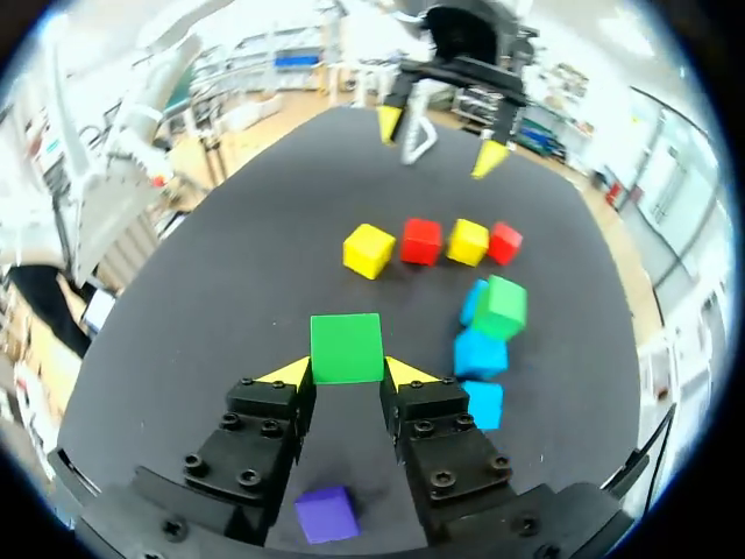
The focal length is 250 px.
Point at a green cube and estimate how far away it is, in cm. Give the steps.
Location: (345, 340)
Endpoints: (311, 350), (382, 347)
Span in pixels = √((382 − 311)² + (350 − 347)²) = 71 px
Physical span ≈ 2.8 cm
Depth = focal length × physical span ÷ span in pixels = 250 × 2.8 ÷ 71 = 9.9 cm
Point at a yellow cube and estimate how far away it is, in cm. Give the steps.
Location: (368, 247)
Endpoints: (356, 272), (378, 228)
Span in pixels = √((378 − 356)² + (272 − 228)²) = 49 px
Physical span ≈ 4.2 cm
Depth = focal length × physical span ÷ span in pixels = 250 × 4.2 ÷ 49 = 21.4 cm
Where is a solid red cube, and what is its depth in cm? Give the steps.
Location: (423, 235)
Endpoints: (417, 264), (426, 220)
Span in pixels = √((426 − 417)² + (264 − 220)²) = 45 px
Physical span ≈ 4.1 cm
Depth = focal length × physical span ÷ span in pixels = 250 × 4.1 ÷ 45 = 22.8 cm
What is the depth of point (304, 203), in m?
0.27
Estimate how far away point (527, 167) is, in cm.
41.2
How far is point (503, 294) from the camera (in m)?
0.14
